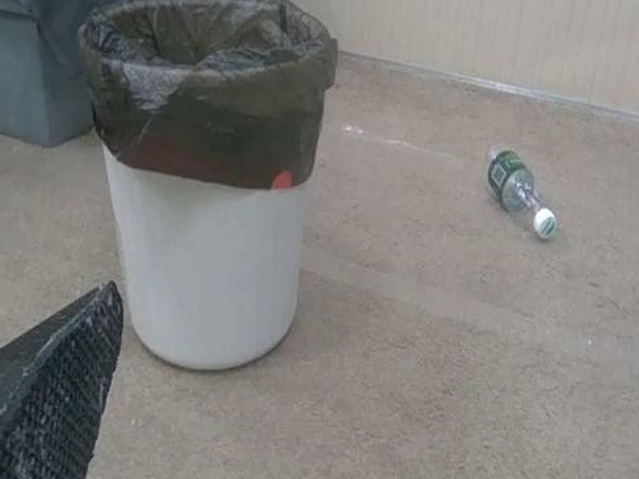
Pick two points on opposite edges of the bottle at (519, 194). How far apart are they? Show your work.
Real span ≈ 15.7 cm
Opposite edges: (489, 153), (551, 236)
Span in pixels = sqrt((551 - 489)^2 + (236 - 153)^2) = 104 px
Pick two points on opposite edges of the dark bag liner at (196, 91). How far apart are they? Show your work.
Real span ≈ 21.2 cm
Opposite edges: (92, 88), (322, 95)
Span in pixels = sqrt((322 - 92)^2 + (95 - 88)^2) = 230 px
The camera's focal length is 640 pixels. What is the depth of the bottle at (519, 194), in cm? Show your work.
Distance = focal length * real span / span in pixels = 640 * 15.7 / 104 = 96.6 cm
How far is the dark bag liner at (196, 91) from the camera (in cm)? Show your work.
Distance = focal length * real span / span in pixels = 640 * 21.2 / 230 = 59.0 cm
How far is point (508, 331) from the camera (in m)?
0.792
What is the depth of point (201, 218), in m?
0.610
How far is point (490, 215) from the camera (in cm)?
102.0
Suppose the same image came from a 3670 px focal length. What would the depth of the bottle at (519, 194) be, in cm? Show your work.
Distance = focal length * real span / span in pixels = 3670 * 15.7 / 104 = 554.0 cm
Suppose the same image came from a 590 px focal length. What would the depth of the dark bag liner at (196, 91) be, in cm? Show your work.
Distance = focal length * real span / span in pixels = 590 * 21.2 / 230 = 54.4 cm
